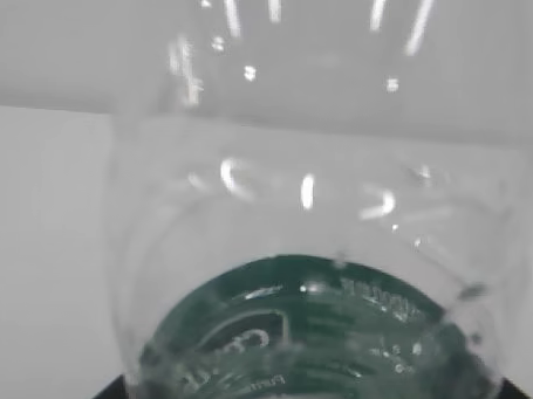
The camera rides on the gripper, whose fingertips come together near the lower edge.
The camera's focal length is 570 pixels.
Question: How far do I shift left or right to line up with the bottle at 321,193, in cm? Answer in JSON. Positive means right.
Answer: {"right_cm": 1.4}

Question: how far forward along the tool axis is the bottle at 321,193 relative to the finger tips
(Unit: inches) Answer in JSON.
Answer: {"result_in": 8.3}

